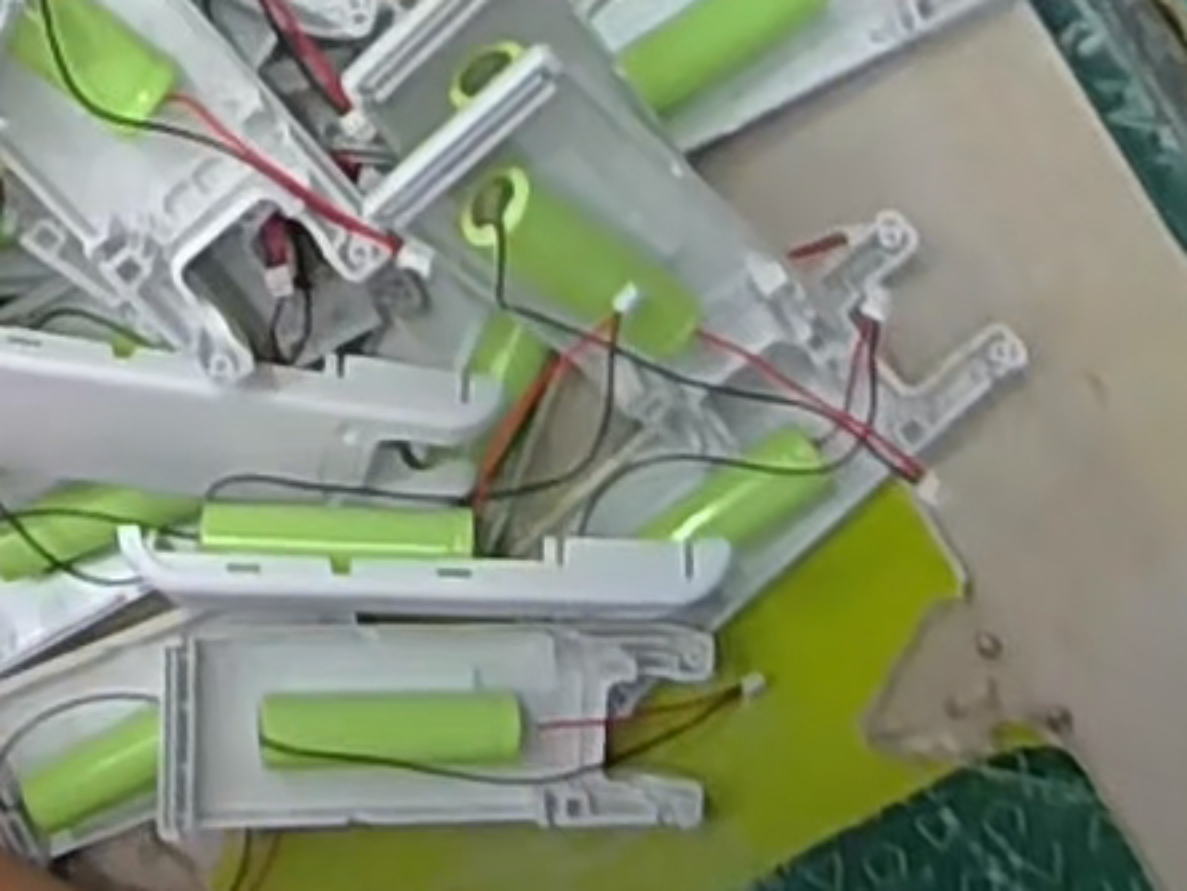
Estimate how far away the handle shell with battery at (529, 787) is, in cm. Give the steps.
Edge pixels: (163, 687), (711, 673)
Actual size ~ 10.4 cm
Apparent size = sqrt((711 - 163)**2 + (687 - 673)**2) = 548 px
Focal length ~ 1800 px
Depth = focal length * actual size / apparent size = 1800 * 10.4 / 548 = 34.2 cm
